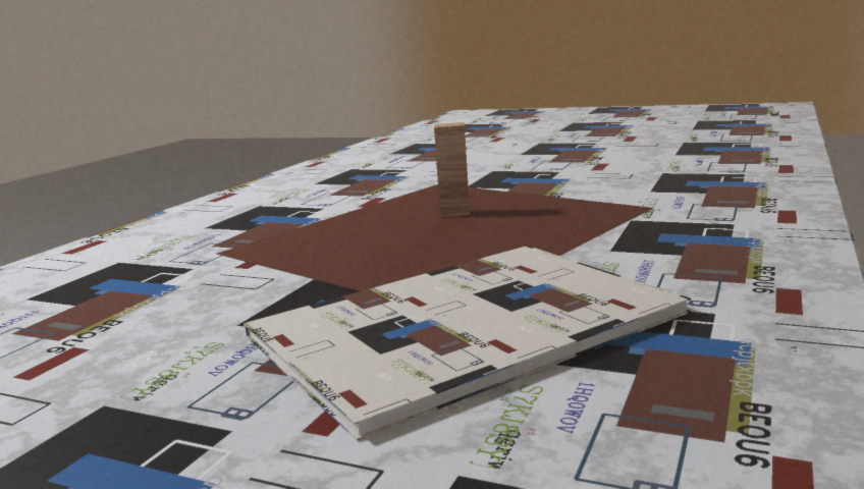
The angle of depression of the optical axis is 17°.
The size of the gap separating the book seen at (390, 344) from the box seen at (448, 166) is 146 millimetres.
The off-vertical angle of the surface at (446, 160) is 0°.
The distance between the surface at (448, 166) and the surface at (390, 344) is 320 millimetres.
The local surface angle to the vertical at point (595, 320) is 90°.
